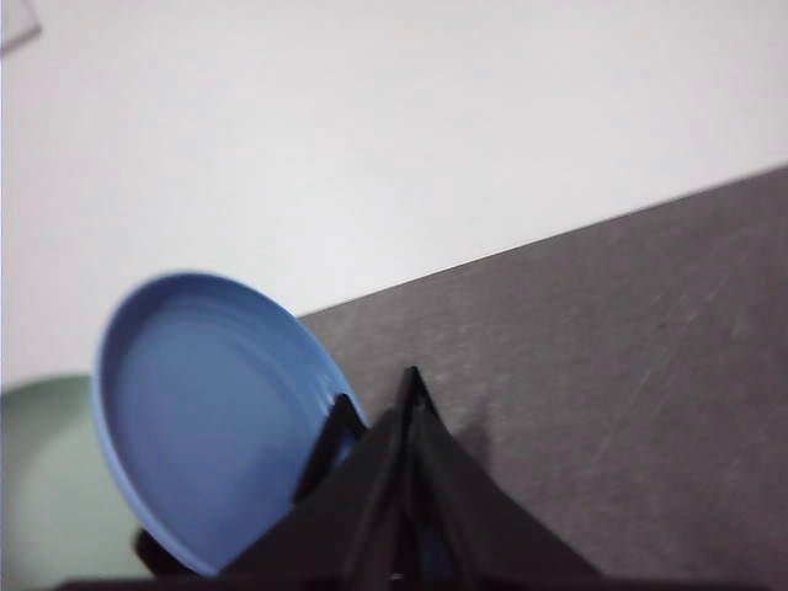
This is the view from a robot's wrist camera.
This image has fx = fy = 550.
How far should the fingers shift up or down, in the wrist frame, to be in line with the green plate @ (x=43, y=480)?
=> Down 17.9 cm
Along the viewing direction, how far away is the blue plate @ (x=209, y=413)?
=> 33.2 cm
Can you confirm the green plate @ (x=43, y=480) lies to the right of the end effector? Return a boolean.
=> False
